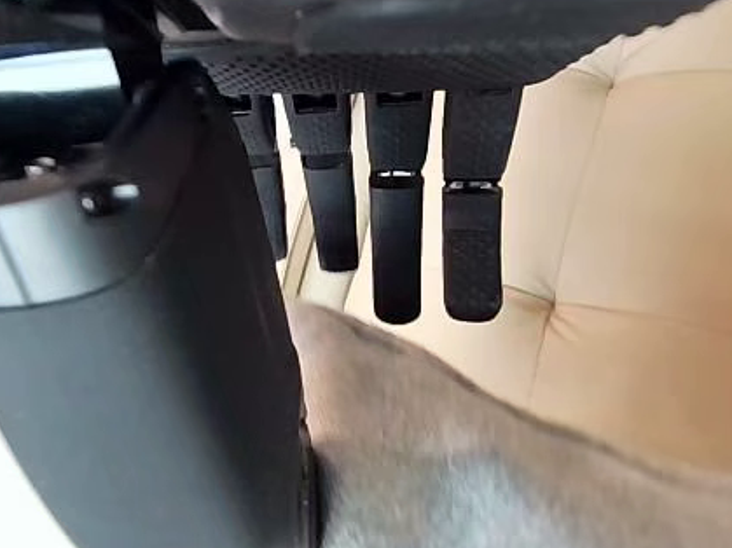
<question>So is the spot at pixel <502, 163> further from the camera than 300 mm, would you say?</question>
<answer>Nope</answer>
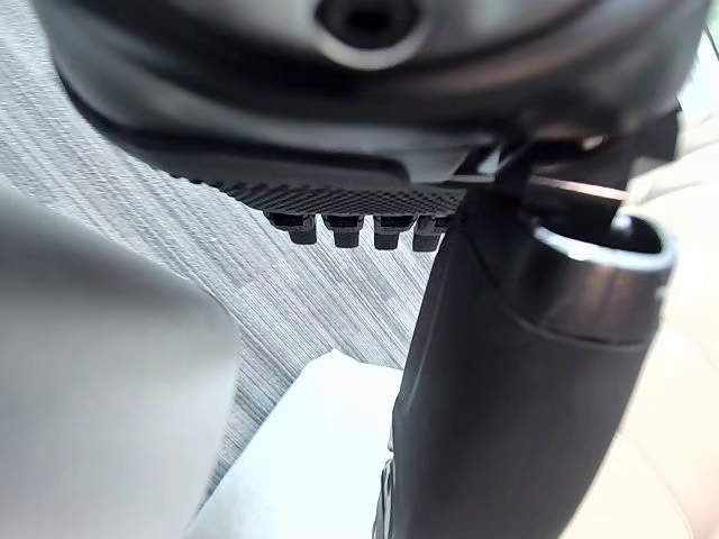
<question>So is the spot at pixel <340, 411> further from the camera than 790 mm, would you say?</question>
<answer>Nope</answer>
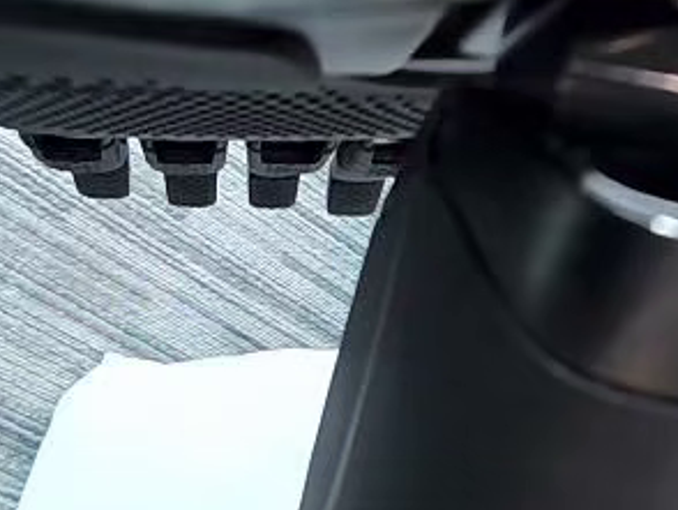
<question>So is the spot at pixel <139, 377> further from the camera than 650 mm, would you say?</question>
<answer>Nope</answer>
